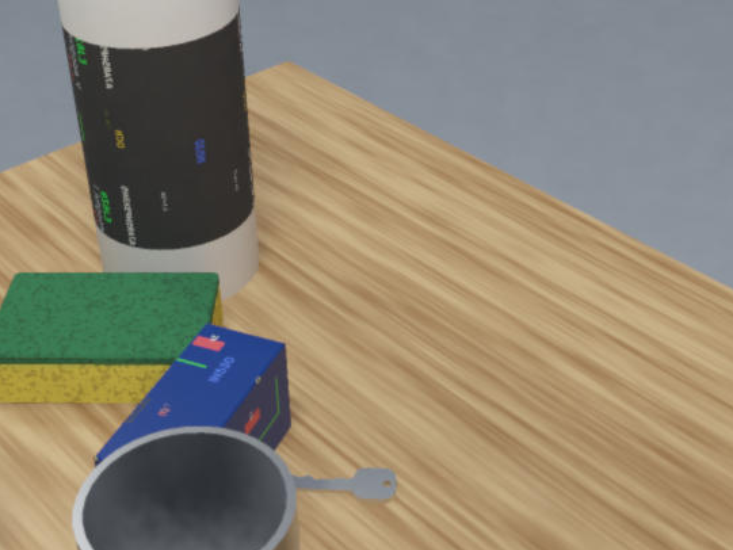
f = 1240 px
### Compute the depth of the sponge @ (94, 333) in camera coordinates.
605 mm

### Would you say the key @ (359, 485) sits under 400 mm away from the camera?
no

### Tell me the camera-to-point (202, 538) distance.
458 mm

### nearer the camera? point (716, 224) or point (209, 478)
point (209, 478)

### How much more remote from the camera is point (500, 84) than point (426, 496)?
2337 mm

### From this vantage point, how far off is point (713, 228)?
2390 mm

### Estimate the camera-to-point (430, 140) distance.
817 mm

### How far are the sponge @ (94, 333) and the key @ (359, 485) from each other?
153 mm

